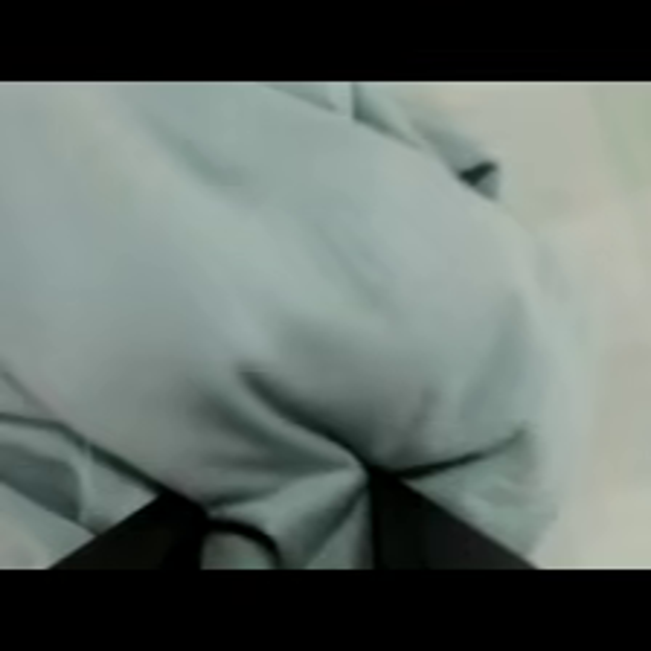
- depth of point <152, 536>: 146 mm
